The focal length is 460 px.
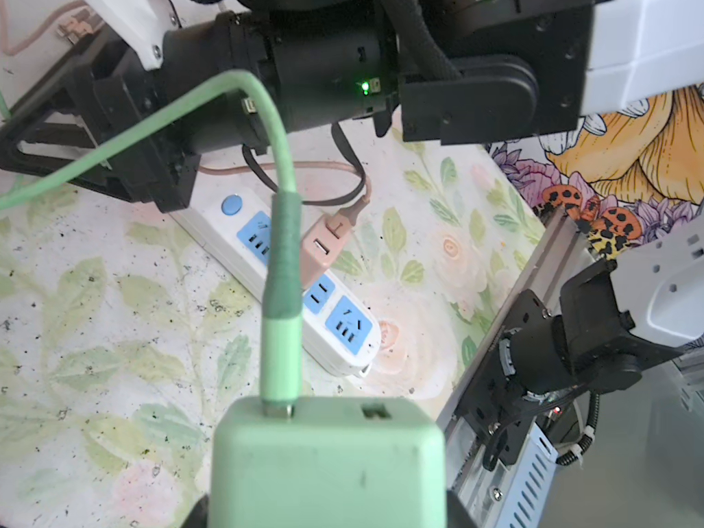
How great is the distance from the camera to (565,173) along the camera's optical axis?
0.70 m

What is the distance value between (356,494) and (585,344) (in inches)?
14.66

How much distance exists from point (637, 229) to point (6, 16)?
0.76m

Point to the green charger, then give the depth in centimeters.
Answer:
[326, 506], 7.5 centimeters

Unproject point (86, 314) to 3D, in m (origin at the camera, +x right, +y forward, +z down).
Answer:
(-0.168, 0.282, 0.030)

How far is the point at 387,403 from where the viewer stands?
0.09 metres

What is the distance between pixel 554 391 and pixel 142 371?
37.2cm

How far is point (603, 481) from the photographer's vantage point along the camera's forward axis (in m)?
0.50

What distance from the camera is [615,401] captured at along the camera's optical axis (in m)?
0.58

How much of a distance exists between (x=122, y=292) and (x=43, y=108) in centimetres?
12.8

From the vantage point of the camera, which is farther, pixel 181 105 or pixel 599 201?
pixel 599 201

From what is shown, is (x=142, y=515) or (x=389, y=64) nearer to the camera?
(x=389, y=64)

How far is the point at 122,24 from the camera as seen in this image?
0.608ft

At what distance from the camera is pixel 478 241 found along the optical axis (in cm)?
55.6

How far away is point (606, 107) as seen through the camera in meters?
0.21

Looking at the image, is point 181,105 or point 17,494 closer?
point 181,105

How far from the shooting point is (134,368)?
28.6cm

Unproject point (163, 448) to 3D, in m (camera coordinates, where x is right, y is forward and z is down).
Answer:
(-0.116, 0.277, 0.105)
